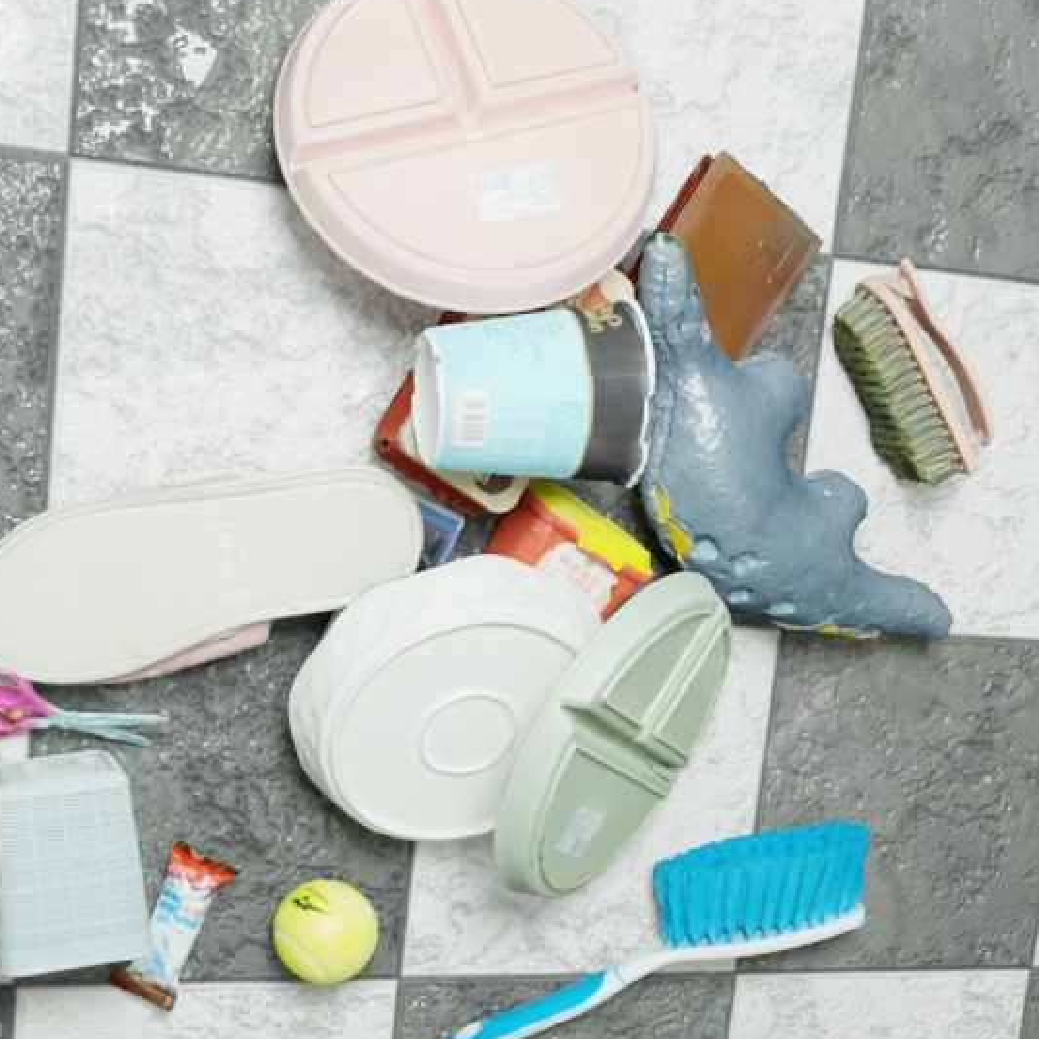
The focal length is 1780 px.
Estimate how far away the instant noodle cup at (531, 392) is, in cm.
100.8
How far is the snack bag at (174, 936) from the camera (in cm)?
111.3
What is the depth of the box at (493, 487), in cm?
109.2
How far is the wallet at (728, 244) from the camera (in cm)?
114.2
